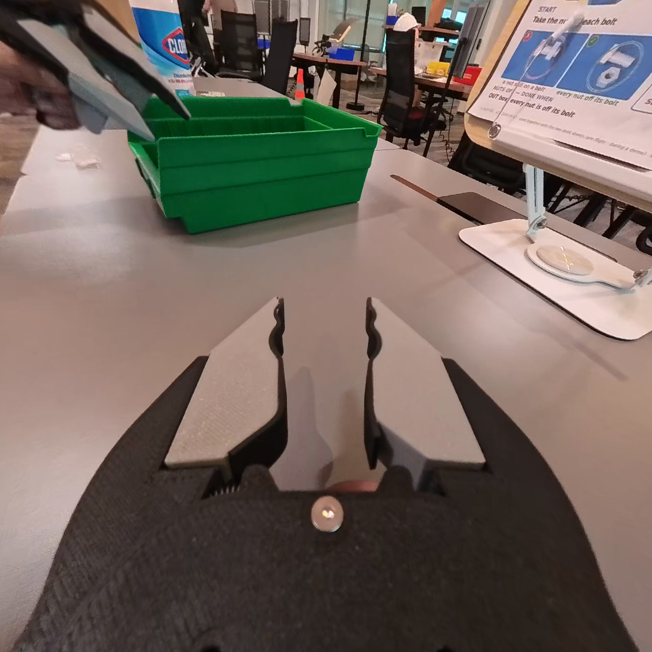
[request] Could you work out the distance between pixel (637, 182) and pixel (131, 59) (cm)? Digits only.
[reply] 44.0
[request] Could you work out the distance between pixel (429, 71) and pixel (565, 355) (cm)? Digits only.
[reply] 331.9
[request] Could you work out the distance between pixel (84, 309) and pixel (558, 112) (cm)? Digits only.
[reply] 45.7
[request] What distance separates pixel (84, 309) from the camera (cm)? Digits only.
[reply] 23.5
